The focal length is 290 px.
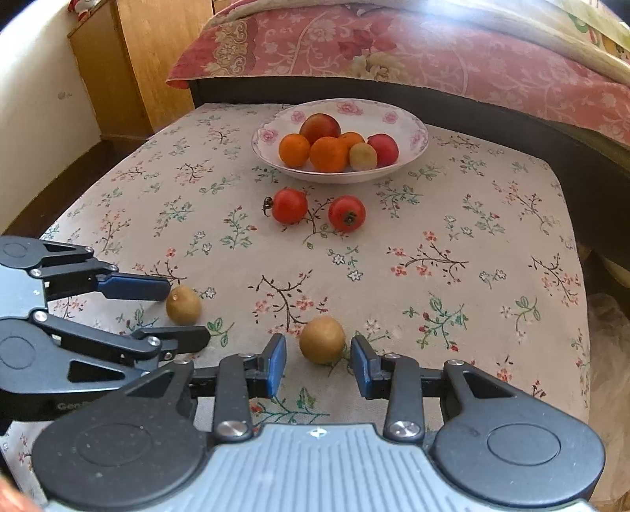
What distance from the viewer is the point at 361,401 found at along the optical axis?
149 mm

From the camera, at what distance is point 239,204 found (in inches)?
10.29

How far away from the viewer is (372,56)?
0.301 m

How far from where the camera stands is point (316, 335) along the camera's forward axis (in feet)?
0.450

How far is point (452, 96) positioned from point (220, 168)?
295 millimetres

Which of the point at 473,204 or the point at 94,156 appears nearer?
the point at 473,204

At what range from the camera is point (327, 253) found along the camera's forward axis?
21.7cm

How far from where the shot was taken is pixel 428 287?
189mm

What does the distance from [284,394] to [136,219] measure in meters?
0.239

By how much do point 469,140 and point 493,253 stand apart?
19.0cm

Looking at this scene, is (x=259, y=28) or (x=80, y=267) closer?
(x=80, y=267)

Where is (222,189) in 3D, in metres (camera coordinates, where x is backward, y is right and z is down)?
(-0.279, -0.096, -0.085)

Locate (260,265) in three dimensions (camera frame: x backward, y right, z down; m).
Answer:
(-0.215, -0.042, -0.006)

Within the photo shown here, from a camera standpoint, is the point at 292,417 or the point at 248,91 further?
the point at 248,91

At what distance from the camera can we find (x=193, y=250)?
0.230m

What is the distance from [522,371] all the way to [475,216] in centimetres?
13.9

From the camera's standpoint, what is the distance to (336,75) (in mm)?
335
